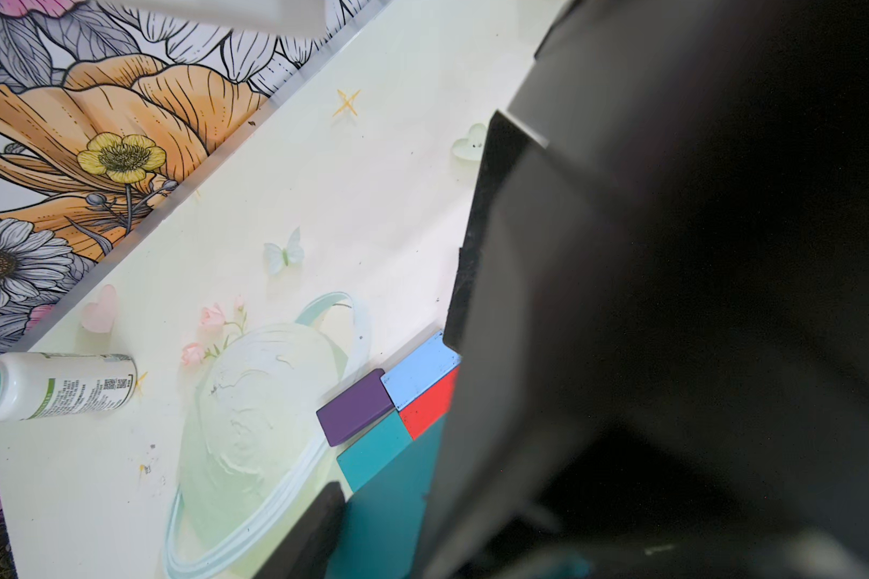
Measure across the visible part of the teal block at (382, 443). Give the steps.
Physical span ≈ 5.9 cm
Opposite edges: (344, 476), (404, 426)
Apparent span = √((404 - 344)² + (476 - 426)²) = 78 px
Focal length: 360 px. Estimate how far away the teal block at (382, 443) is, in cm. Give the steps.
Depth = focal length × physical span / apparent span = 360 × 5.9 / 78 = 27.2 cm
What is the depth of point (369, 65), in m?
0.354
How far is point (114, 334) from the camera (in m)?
0.380
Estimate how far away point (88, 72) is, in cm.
29.1
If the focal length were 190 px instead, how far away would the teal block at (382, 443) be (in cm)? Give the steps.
Depth = focal length × physical span / apparent span = 190 × 5.9 / 78 = 14.4 cm
